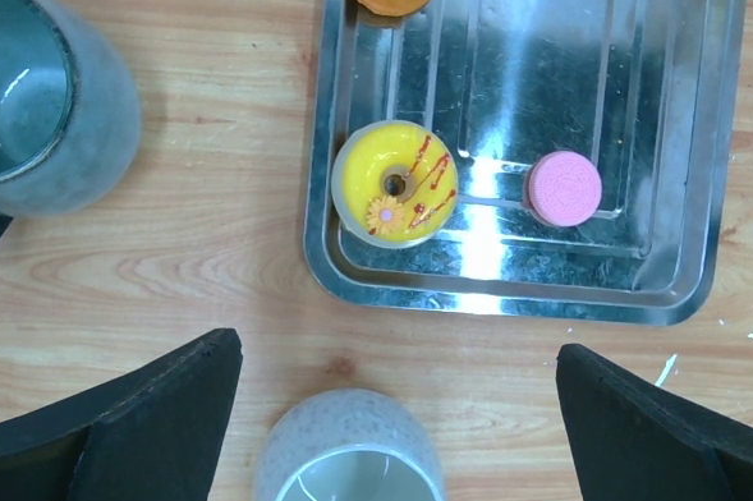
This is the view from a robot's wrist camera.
Input: Please tell me the depth of the yellow donut cake as seen from the camera. Reply in plain English.
Output: The camera is 294 mm from the yellow donut cake.
Input: Give me the range from the camera to the off-white mug at (350, 491). Reply in plain English.
Output: 317 mm, roughly.
Input: Tell me if the yellow donut cake would slide into a 31 mm opening without touching the sides. Yes or no?
Output: No
Input: How distant is the yellow donut cake at (395, 171) from the off-white mug at (350, 491)? Reply in plain English.
Output: Estimated: 183 mm.
